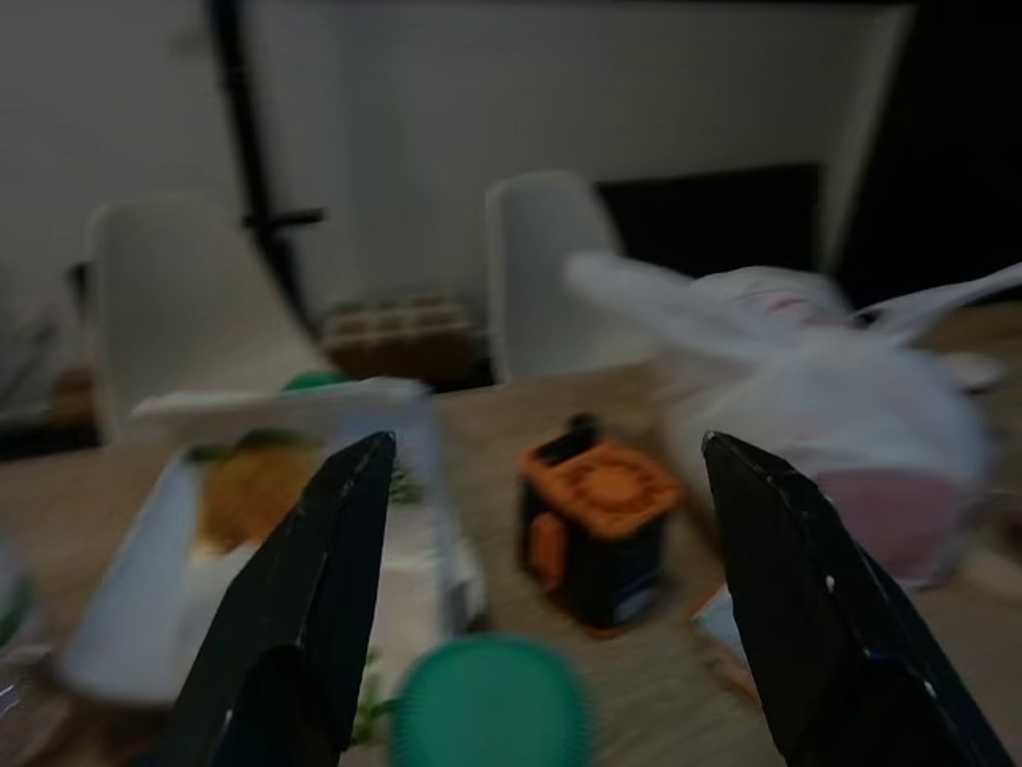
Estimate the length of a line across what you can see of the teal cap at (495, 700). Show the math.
True size ≈ 3.0 cm
Opposite edges: (398, 700), (588, 700)
Size in the image = 588 − 398 = 190 px
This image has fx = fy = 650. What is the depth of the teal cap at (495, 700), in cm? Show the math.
Distance from the camera = focal length × true size ÷ size in the image = 650 × 3.0 ÷ 190 = 10.3 cm
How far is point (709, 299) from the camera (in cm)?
43.2
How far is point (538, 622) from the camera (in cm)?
37.0
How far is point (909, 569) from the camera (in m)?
0.40
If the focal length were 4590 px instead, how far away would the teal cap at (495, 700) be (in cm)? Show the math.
Distance from the camera = focal length × true size ÷ size in the image = 4590 × 3.0 ÷ 190 = 72.5 cm
